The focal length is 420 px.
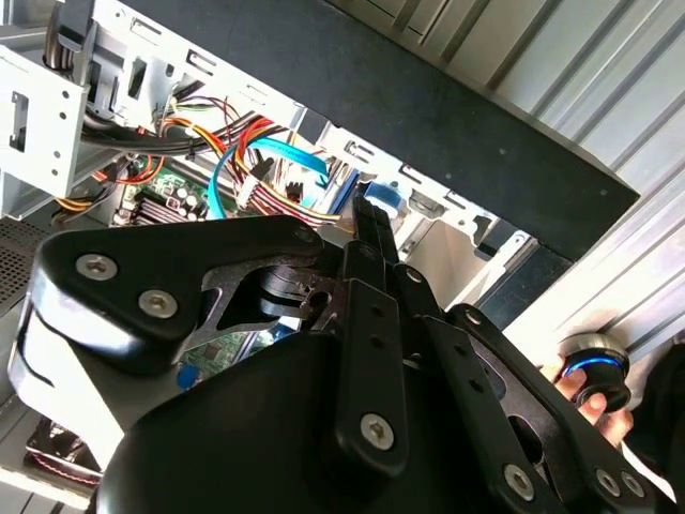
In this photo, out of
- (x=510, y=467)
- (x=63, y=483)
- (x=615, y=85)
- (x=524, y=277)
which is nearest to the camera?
(x=510, y=467)

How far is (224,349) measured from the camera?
47.9 cm

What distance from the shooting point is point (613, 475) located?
0.08 metres

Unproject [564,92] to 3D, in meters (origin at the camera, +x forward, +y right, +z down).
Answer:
(0.313, 0.167, -0.121)

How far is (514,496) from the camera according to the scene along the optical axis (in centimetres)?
6.2

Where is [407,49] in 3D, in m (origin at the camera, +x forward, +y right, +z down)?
(0.149, 0.023, -0.072)

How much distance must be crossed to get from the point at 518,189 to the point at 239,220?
11.8 cm

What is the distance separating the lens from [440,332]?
9.9cm

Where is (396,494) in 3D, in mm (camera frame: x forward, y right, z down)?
(64, 8, 36)

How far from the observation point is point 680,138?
0.32 m

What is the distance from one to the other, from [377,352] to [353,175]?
139 millimetres

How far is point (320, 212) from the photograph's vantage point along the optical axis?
0.21 meters

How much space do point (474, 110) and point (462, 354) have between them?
0.331 ft

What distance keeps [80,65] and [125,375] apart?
0.21 metres

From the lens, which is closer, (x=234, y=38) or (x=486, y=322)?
(x=486, y=322)

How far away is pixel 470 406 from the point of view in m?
0.08

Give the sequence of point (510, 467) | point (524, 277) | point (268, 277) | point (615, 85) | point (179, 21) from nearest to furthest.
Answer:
1. point (510, 467)
2. point (268, 277)
3. point (179, 21)
4. point (524, 277)
5. point (615, 85)

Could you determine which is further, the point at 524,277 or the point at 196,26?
the point at 524,277

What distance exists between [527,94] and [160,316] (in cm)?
32.6

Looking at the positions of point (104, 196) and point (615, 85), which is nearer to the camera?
point (615, 85)

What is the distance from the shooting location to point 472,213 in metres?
0.19

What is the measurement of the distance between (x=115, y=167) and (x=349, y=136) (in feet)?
0.79

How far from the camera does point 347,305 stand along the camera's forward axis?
9.1cm
